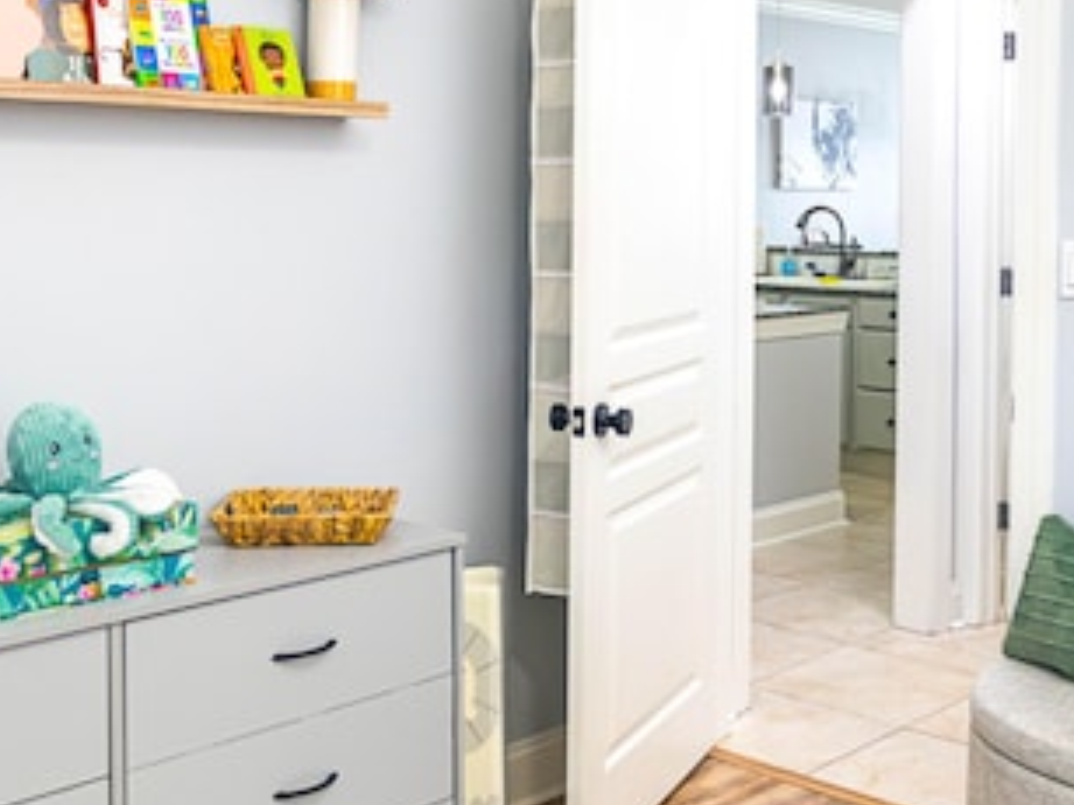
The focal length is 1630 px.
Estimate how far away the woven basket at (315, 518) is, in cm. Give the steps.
Opposite edges: (209, 516), (394, 516)
Real span ≈ 32.5 cm
Span in the image = 394 − 209 = 185 px
Depth = focal length × real span ÷ span in the image = 1630 × 32.5 ÷ 185 = 286.4 cm
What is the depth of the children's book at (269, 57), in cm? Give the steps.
Opposite edges: (269, 26), (269, 97)
Real span ≈ 12.7 cm
Span in the image = 97 − 26 = 71 px
Depth = focal length × real span ÷ span in the image = 1630 × 12.7 ÷ 71 = 291.6 cm
